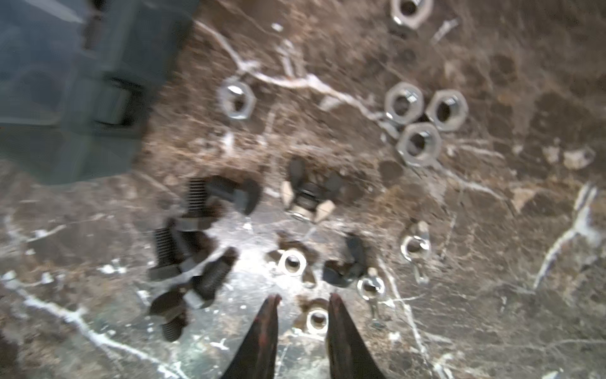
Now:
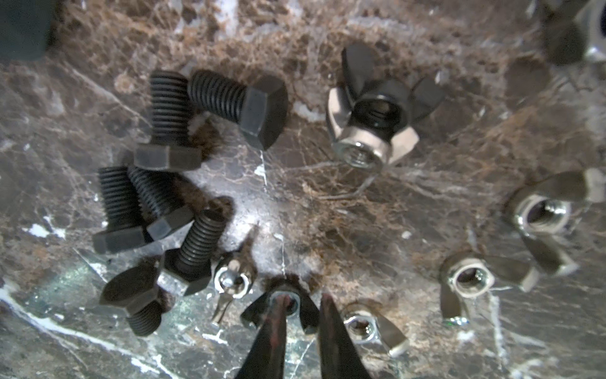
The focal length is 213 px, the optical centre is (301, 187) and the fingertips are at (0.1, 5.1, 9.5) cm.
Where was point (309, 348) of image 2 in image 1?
[286, 351]
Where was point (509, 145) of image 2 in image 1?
[390, 206]
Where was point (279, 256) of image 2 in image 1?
[262, 280]
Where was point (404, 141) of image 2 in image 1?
[325, 208]
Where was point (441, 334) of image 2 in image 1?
[377, 336]
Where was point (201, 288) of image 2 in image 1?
[210, 305]
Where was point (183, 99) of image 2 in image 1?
[203, 191]
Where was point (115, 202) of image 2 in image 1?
[161, 249]
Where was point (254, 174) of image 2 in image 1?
[244, 228]
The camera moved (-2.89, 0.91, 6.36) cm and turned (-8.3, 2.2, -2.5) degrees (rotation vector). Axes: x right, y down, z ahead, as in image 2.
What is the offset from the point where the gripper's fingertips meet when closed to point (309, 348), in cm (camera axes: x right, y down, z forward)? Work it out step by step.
Match in image 1: (286, 351)
Lens distortion: small
With the camera's turn undone = (286, 351) rotated by (8.3, -2.2, 2.5) degrees = (274, 306)
Parallax in y = 306 - 348 = -42 px
Pixels from centre = 306 - 187 = 119 px
Depth = (focal length * move down - pixels from centre * move ahead) / parallax = (213 * 0.91 - 119 * 6.36) / (-42) = (193.83 - 756.84) / (-42) = -563.01 / (-42) = 13.4 cm
Right of the camera ~ 0.5 cm
Down from the camera ~ 9.4 cm
Offset = (right, down, depth) - fingertips = (0.5, 9.4, 13.4) - (0.1, 5.1, 9.5) = (0.4, 4.3, 3.9) cm
Would closing now pinch that exact spot? no
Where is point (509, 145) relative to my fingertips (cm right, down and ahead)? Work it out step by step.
Match in image 1: (390, 206)
Lens distortion: small
With the camera's turn undone = (390, 206) rotated by (8.3, -2.2, 2.5) degrees = (380, 179)
Parallax in x = 380 - 509 = -129 px
Pixels from centre = 380 - 301 = 79 px
Depth = (focal length * move right - pixels from centre * move ahead) / parallax = (213 * (-2.89) - 79 * 6.36) / (-129) = (-615.57 - 502.44) / (-129) = -1118.01 / (-129) = 8.7 cm
Right of the camera = (x - centre x) * depth / focal length = (509 - 301) * 8.7 / 213 = 8.5 cm
Down from the camera = (y - centre y) * depth / focal length = (145 - 187) * 8.7 / 213 = -1.7 cm
Offset = (right, down, depth) - fingertips = (8.5, -1.7, 8.7) - (0.1, 5.1, 9.5) = (8.4, -6.8, -0.8) cm
Would closing now pinch that exact spot? no
